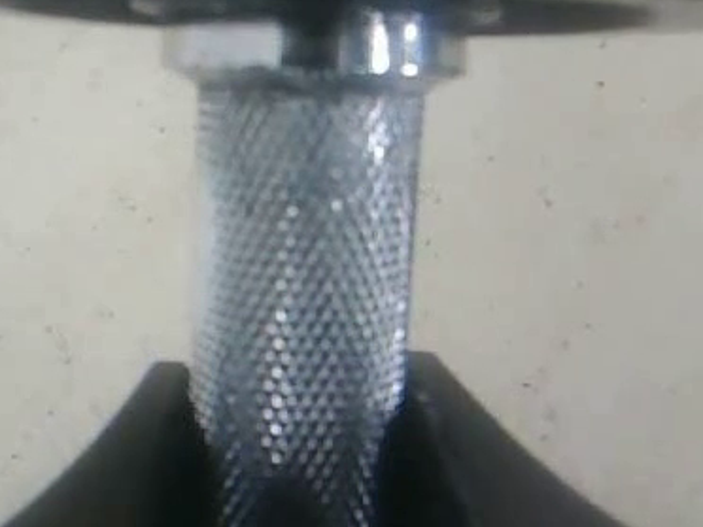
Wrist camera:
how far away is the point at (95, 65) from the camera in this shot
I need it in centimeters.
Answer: Roughly 19.7 centimeters.
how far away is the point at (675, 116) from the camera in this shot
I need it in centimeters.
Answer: Roughly 18.9 centimeters.
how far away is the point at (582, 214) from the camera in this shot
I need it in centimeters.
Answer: Roughly 18.7 centimeters.
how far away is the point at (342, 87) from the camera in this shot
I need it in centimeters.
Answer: Roughly 9.0 centimeters.
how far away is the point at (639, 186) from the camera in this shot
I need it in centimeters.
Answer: Roughly 18.7 centimeters.
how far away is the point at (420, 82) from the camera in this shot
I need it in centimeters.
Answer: Roughly 9.3 centimeters.
